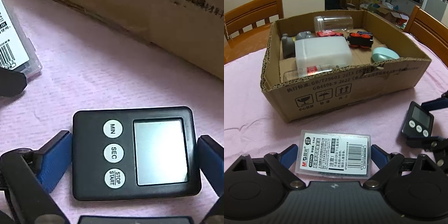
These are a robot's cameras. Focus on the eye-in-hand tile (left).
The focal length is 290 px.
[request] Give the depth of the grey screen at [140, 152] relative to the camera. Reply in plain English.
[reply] Relative to the camera, the grey screen at [140, 152] sits at a depth of 14.1 cm.
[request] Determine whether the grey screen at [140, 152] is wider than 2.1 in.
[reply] No
